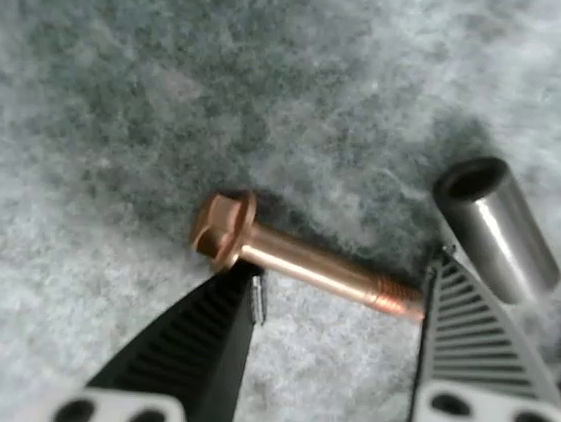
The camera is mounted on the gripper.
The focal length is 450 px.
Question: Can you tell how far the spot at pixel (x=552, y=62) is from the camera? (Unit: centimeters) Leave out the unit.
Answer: 12.6

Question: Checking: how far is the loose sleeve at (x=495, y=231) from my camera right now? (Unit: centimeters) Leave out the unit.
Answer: 12.5

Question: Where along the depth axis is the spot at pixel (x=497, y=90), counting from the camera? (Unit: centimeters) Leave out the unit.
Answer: 12.7

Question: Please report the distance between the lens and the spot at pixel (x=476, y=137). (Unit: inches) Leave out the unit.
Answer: 5.2

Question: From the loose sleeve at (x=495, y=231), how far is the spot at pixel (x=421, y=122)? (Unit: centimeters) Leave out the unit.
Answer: 3.6

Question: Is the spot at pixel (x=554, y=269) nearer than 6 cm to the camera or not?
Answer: no

